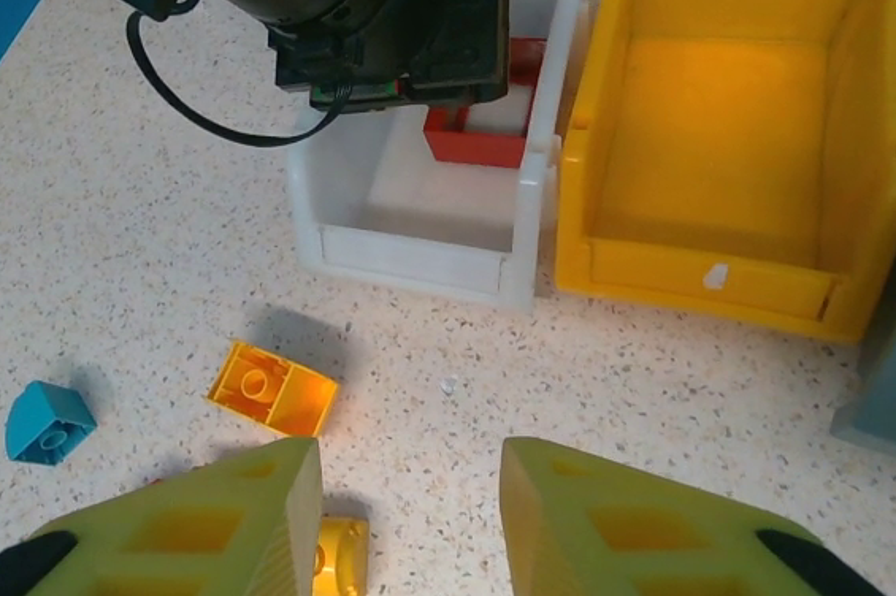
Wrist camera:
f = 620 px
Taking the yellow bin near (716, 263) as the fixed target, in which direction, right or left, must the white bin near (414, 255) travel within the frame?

right

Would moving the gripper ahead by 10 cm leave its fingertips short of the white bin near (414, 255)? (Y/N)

Y

